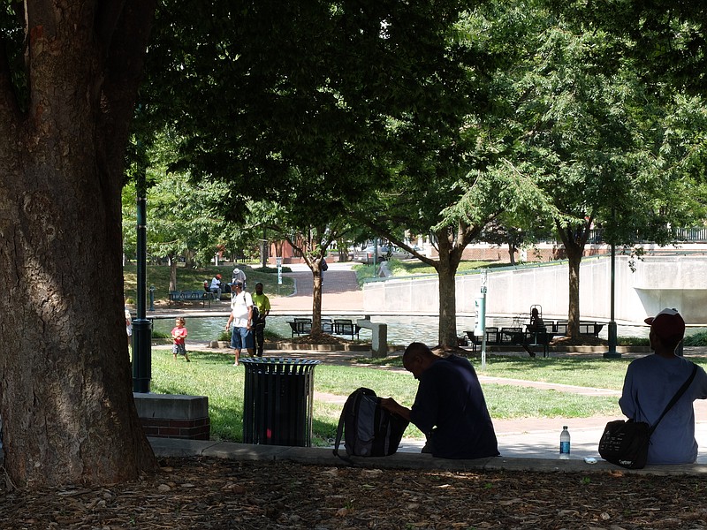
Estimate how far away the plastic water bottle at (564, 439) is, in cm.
828.1
